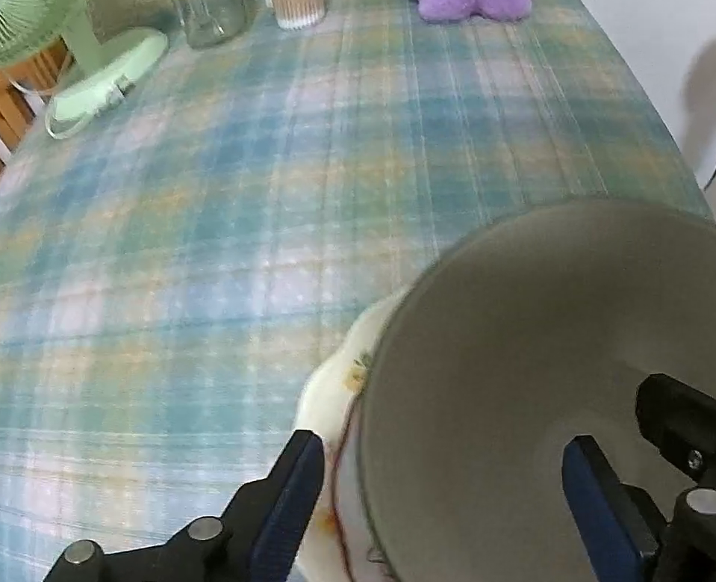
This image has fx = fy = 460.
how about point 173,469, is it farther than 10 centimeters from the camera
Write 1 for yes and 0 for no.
1
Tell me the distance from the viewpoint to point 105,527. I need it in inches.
8.4 inches.
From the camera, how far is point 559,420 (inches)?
4.6 inches.
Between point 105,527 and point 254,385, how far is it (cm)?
13.0 centimeters.
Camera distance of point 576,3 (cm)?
42.4 centimeters.
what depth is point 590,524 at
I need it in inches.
3.0 inches.
